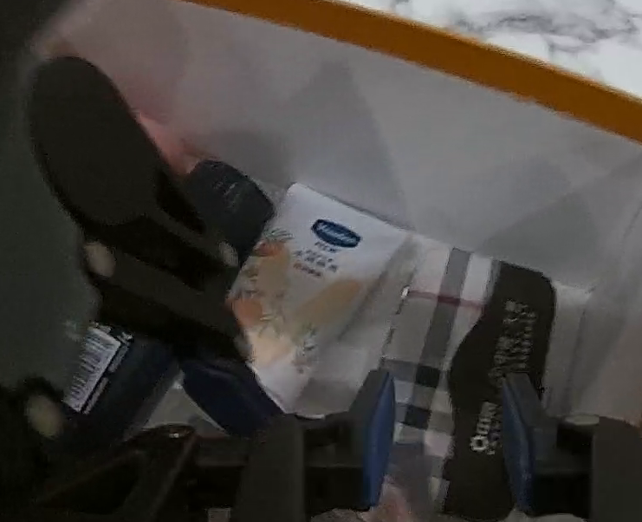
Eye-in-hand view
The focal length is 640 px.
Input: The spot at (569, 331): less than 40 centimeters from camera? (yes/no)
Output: yes
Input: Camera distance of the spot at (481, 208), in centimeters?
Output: 25.5 centimeters.
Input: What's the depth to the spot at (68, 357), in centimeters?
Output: Depth: 11.4 centimeters.
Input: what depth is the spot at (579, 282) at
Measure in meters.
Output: It's about 0.266 meters away.
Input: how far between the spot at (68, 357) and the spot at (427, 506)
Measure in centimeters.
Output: Best guess: 14.6 centimeters.
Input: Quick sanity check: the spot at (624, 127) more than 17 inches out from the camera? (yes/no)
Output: no
